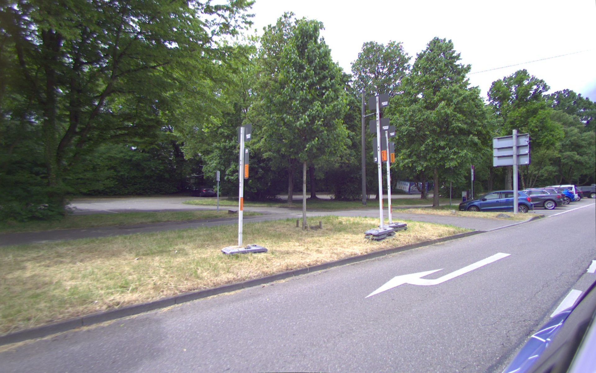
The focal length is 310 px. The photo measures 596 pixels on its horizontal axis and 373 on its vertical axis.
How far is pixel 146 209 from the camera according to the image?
17347mm

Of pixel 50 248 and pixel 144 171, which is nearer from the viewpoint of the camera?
pixel 50 248

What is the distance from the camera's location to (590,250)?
7.34 metres

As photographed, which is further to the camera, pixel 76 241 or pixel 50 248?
pixel 76 241

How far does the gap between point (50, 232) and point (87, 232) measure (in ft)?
3.86

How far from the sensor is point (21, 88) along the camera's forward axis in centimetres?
1083

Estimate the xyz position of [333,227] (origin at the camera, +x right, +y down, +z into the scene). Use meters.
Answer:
(1.29, 1.40, 10.10)

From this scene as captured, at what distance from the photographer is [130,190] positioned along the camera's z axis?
36436mm

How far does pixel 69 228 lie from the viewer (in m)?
10.4

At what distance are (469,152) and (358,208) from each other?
7.29 m

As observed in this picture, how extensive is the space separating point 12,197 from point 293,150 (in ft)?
33.1

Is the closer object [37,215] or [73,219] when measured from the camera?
[37,215]

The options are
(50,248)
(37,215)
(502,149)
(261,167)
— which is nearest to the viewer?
(50,248)

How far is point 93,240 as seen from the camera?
7739 mm

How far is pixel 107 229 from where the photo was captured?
10.2 meters

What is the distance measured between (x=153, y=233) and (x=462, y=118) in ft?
68.3

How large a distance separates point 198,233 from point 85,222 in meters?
5.83

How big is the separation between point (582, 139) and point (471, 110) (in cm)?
3519

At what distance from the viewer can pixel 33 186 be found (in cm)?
1121

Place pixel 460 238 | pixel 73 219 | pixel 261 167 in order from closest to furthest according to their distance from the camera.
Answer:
1. pixel 460 238
2. pixel 73 219
3. pixel 261 167

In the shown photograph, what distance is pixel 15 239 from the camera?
8.30m

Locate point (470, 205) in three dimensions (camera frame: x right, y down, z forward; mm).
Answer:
(11064, 1373, 19305)

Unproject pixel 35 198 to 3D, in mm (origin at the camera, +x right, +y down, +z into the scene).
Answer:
(-9710, 567, 11575)
